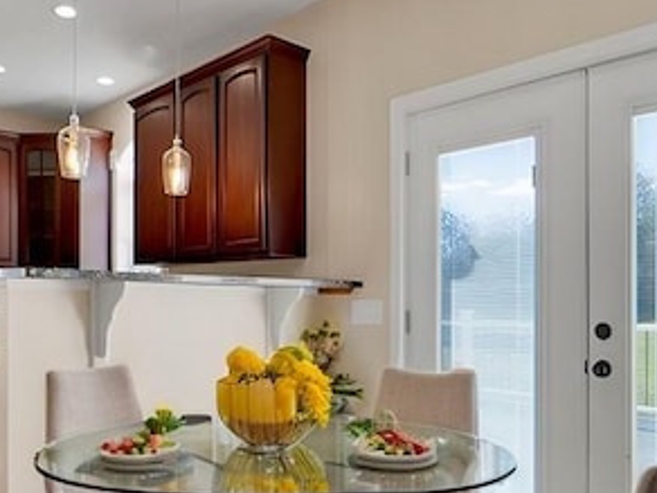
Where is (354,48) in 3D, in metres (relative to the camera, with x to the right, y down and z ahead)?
(0.11, -1.00, 3.70)

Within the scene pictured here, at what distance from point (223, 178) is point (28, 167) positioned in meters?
2.48

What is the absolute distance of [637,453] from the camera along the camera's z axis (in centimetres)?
266

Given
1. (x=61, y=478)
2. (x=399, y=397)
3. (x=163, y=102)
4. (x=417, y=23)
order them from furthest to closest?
(x=163, y=102) > (x=417, y=23) > (x=399, y=397) > (x=61, y=478)

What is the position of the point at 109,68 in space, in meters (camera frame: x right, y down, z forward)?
(-1.54, -1.23, 4.78)

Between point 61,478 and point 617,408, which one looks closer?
point 61,478

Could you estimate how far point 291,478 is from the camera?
1443 millimetres

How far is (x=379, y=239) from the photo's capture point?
3.49 metres

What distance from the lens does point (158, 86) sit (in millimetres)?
4728

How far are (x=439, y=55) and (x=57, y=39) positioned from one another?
2394mm

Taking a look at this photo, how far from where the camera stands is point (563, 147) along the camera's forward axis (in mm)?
2931

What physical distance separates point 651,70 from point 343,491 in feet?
6.80

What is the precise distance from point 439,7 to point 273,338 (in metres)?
1.71

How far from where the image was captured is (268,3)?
389 centimetres

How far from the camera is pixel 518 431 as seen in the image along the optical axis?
9.83ft

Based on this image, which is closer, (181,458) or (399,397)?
(181,458)

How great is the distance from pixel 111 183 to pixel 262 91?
2.39 meters

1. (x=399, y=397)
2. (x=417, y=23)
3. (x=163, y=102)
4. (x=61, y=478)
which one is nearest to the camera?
(x=61, y=478)

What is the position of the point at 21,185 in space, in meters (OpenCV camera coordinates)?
(-2.52, -0.49, 5.46)

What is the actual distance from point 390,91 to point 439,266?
89 cm

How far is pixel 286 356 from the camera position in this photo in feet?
5.41

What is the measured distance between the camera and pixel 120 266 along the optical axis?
551cm

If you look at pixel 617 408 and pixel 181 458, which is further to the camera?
pixel 617 408
